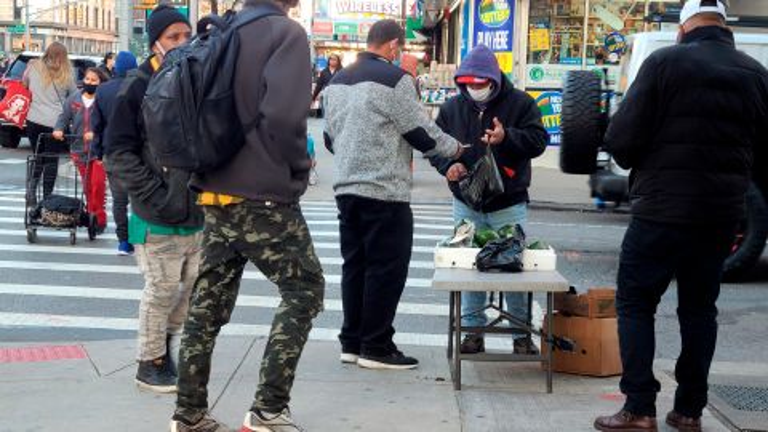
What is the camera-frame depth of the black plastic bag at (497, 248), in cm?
604.3
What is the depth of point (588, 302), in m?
6.250
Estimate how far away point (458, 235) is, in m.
6.336
